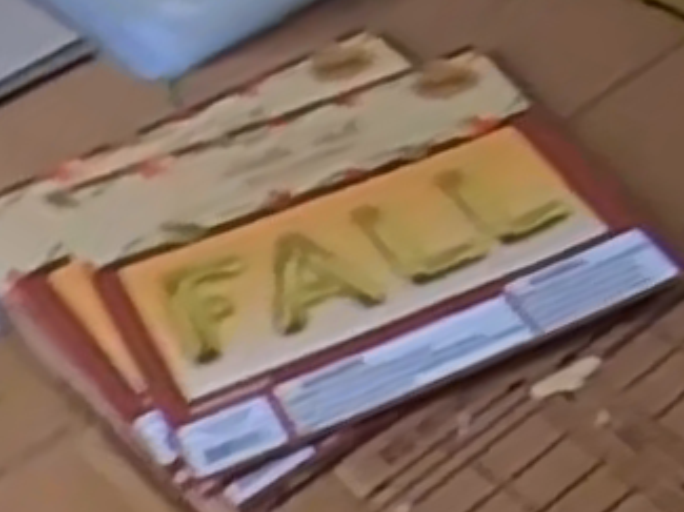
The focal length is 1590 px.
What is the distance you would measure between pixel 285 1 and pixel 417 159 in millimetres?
151

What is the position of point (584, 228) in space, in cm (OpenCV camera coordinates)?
(9.6, -1.1, 62.6)

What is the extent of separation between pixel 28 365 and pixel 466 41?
26.8 centimetres

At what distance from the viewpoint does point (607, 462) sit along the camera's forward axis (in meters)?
0.549

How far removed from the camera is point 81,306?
23.60 inches

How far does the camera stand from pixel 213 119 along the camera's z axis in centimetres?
68.5

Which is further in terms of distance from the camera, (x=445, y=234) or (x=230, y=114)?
(x=230, y=114)

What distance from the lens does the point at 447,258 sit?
612 mm

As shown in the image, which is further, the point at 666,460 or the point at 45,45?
the point at 45,45

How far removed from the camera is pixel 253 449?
54.7 centimetres

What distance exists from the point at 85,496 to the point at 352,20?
0.296m

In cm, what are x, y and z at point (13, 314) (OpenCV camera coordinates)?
(-12.2, 2.2, 60.1)

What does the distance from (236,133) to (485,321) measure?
154 millimetres

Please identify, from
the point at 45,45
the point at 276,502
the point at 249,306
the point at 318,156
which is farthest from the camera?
the point at 45,45

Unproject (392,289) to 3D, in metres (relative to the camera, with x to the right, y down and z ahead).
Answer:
(0.019, 0.013, 0.599)

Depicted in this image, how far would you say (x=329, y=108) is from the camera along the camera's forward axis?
69.0cm

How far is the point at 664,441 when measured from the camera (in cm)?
55.9

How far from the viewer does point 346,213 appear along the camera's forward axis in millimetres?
634

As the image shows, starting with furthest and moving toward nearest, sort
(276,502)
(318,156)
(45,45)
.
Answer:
1. (45,45)
2. (318,156)
3. (276,502)

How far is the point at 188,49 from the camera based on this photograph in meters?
0.735

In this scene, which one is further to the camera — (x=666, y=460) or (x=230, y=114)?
(x=230, y=114)

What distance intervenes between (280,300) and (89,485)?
10.4cm
